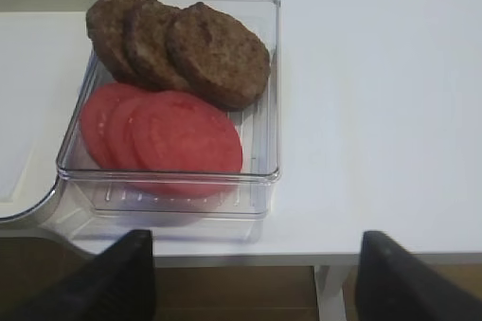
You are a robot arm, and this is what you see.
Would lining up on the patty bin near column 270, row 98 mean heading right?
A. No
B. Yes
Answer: B
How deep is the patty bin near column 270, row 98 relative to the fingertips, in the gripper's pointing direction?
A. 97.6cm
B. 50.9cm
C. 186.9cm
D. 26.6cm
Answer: D
